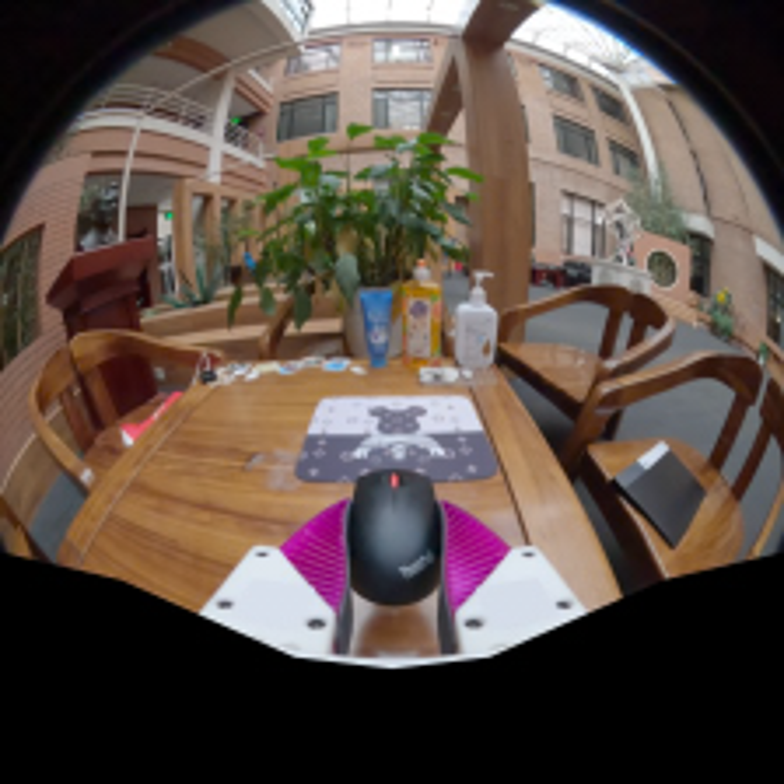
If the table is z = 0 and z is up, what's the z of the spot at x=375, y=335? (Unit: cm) Relative to the table, the height of the spot at x=375, y=335 is 6.9 centimetres.
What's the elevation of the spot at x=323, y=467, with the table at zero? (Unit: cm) Relative to the table, the height of the spot at x=323, y=467 is 0.0 centimetres.
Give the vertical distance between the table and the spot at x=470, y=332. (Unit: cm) Relative to the table, the height of the spot at x=470, y=332 is 7.9 centimetres.
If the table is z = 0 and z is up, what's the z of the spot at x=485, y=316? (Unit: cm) Measured up from the table, the spot at x=485, y=316 is at 11.3 centimetres.
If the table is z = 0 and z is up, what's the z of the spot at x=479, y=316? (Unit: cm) Relative to the table, the height of the spot at x=479, y=316 is 11.2 centimetres.
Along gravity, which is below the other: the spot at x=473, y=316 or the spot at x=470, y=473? Of the spot at x=473, y=316 and the spot at x=470, y=473, the spot at x=470, y=473 is lower.
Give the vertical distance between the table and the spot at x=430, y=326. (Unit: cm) The spot at x=430, y=326 is 9.1 centimetres above the table.
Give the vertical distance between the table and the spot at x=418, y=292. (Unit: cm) The spot at x=418, y=292 is 15.9 centimetres above the table.
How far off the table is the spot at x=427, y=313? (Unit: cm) Measured up from the table, the spot at x=427, y=313 is at 11.6 centimetres.
